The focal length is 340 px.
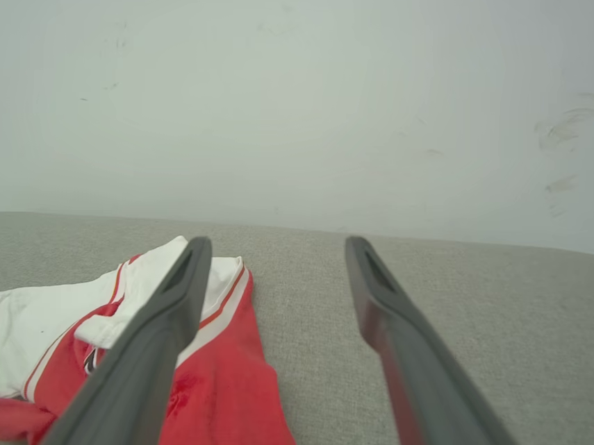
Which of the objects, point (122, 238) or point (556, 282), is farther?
point (122, 238)

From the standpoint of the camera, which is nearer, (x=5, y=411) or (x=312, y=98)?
(x=5, y=411)

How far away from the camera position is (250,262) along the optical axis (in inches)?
14.92

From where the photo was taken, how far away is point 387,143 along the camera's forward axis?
587 mm

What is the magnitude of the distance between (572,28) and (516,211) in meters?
0.280

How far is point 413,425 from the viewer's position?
0.064m

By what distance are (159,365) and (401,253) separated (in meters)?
0.375

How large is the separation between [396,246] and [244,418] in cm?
30.8

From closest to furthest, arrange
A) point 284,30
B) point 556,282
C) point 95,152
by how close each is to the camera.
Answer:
point 556,282 → point 284,30 → point 95,152

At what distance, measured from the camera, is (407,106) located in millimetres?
558

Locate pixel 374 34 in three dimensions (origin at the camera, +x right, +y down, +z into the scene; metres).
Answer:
(0.115, -0.284, 0.521)

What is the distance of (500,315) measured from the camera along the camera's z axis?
0.308m

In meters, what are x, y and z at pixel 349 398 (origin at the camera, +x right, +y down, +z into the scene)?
(0.035, 0.119, 0.229)

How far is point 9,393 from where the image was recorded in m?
0.211

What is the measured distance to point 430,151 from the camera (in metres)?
0.583

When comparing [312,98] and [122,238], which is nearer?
[122,238]

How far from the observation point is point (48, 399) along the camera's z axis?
0.633 ft

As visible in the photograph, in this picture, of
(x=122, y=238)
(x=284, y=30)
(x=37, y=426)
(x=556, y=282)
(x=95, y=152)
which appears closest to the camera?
(x=37, y=426)

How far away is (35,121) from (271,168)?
0.503 m

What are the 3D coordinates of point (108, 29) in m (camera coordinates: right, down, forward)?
(-0.328, -0.336, 0.567)

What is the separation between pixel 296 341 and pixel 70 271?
26.4 cm

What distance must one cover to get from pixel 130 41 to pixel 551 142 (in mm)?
713

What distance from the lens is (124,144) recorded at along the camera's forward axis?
2.146 feet
